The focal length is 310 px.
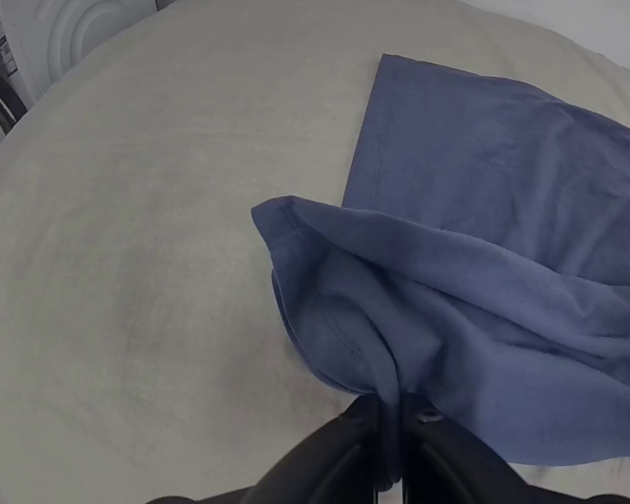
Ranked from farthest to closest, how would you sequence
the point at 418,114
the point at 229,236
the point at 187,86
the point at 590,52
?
1. the point at 590,52
2. the point at 187,86
3. the point at 418,114
4. the point at 229,236

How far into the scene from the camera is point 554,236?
15.1 centimetres

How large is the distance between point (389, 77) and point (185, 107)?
0.637 feet

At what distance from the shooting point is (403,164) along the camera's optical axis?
0.628 ft

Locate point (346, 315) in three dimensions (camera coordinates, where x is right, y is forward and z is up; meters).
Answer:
(0.013, 0.128, -0.027)

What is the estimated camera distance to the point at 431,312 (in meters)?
0.13

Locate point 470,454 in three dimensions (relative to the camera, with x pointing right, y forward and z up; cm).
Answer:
(3.6, 5.8, -5.1)

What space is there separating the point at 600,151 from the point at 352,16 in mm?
399

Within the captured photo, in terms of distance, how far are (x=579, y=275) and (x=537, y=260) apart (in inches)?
1.23

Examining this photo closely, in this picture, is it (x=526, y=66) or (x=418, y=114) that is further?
(x=526, y=66)

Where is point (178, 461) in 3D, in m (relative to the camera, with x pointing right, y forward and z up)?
(-0.072, 0.116, -0.096)

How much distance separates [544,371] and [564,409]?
0.077 ft

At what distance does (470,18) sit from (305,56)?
422 millimetres

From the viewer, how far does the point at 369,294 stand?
0.13 m

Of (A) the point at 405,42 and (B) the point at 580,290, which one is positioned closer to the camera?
(B) the point at 580,290

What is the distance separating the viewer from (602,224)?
0.15 metres

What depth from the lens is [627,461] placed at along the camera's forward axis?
3.03 inches

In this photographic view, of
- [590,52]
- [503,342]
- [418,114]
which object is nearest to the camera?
[503,342]

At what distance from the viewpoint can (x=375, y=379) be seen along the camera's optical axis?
0.363ft

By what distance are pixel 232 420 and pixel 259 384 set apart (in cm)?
2.1

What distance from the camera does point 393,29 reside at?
0.35m

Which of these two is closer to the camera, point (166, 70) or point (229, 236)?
point (229, 236)

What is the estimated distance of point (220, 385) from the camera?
0.13 metres
